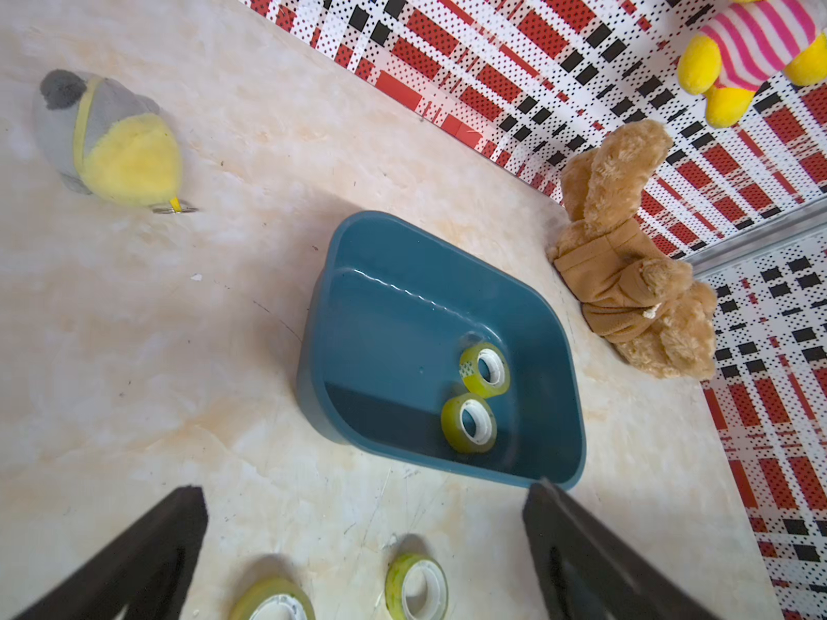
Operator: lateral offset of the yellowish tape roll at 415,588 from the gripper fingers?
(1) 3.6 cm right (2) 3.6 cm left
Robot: 1
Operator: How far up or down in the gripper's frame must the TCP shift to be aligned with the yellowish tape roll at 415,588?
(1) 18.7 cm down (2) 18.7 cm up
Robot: 1
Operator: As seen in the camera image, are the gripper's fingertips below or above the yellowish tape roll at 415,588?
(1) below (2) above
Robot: 2
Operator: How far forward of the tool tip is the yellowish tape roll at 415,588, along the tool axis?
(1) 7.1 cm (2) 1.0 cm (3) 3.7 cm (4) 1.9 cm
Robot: 1
